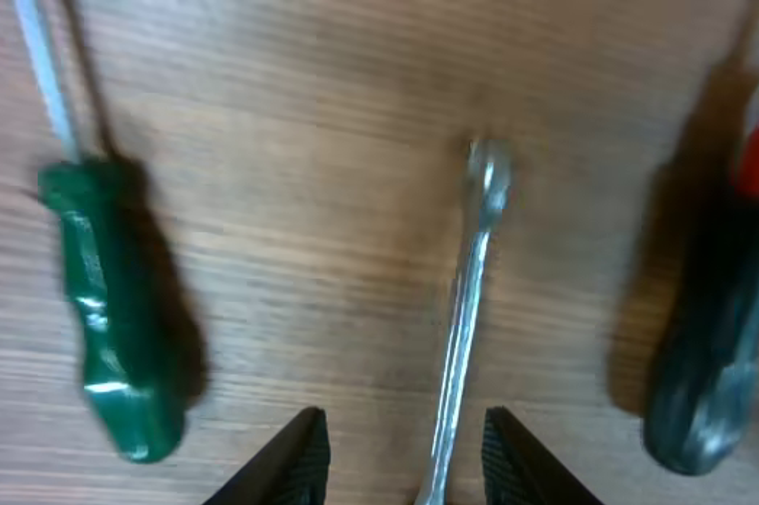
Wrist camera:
Could you estimate how far the thin silver wrench located at [463, 290] is from the fingertips of the gripper? Tell me briefly.
Answer: The fingertips are 3.8 centimetres from the thin silver wrench located at [463, 290].
How much more must the gripper move forward for its fingers to be level with the red-and-black screwdriver located at [729, 327]? Tell me briefly.
Answer: Looks like 1.8 centimetres.
What is the two-direction offset between the gripper axis and the green screwdriver located at [112, 327]? Tell me briefly.
Answer: Slide 6.3 centimetres left and 1.6 centimetres up.
pointing line of jaws within 4 centimetres of the red-and-black screwdriver located at [729, 327]
(Y/N)
Answer: N.
In gripper-forward terms, how far away is the green screwdriver located at [112, 327] from the tips? Tell me briefly.
Answer: 1.3 centimetres more.
